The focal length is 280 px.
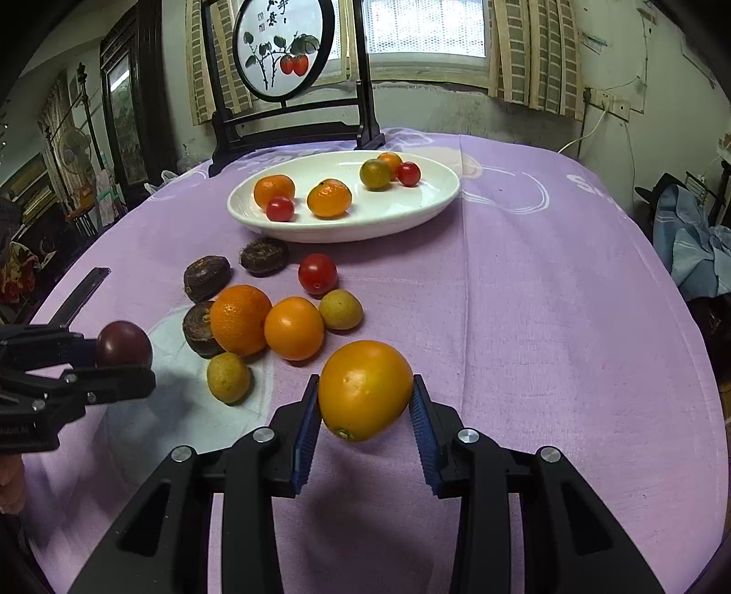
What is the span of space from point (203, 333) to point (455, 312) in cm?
17.2

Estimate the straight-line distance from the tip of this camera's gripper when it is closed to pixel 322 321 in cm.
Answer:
5.3

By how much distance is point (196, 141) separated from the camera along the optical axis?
1.17 metres

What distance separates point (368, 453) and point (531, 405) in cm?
9.2

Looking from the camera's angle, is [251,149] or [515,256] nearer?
[515,256]

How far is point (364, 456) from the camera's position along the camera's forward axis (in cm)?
12.5

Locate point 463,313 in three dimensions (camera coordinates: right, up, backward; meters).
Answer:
(0.065, -0.002, -0.184)

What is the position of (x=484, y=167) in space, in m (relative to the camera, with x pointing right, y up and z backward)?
(0.175, 0.213, -0.352)

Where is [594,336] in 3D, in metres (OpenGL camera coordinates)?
(0.162, -0.018, -0.152)

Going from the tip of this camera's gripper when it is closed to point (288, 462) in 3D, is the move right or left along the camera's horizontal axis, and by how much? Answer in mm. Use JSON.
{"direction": "left", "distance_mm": 23}

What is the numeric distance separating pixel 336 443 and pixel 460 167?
370 millimetres

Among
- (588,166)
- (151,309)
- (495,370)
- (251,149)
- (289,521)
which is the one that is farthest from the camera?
(588,166)

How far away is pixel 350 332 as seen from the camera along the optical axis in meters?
0.18

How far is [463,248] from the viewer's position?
232 mm

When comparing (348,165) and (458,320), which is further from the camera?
(348,165)

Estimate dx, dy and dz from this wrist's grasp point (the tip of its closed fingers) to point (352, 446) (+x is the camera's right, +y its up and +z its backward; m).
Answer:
(-0.008, -0.031, 0.000)

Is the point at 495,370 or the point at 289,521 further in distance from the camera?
the point at 495,370

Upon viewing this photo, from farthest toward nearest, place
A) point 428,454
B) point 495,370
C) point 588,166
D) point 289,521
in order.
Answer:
point 588,166
point 495,370
point 289,521
point 428,454

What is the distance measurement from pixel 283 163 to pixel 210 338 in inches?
11.63

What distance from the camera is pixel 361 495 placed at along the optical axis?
0.11 m

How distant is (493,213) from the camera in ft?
0.87

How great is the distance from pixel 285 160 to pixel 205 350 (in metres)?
0.42

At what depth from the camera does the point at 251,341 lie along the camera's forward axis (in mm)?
153

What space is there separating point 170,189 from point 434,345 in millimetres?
615

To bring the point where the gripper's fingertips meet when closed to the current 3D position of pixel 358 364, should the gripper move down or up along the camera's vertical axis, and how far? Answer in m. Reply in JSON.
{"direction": "up", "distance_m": 0.018}

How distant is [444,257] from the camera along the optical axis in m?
0.23

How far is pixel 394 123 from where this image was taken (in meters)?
0.93
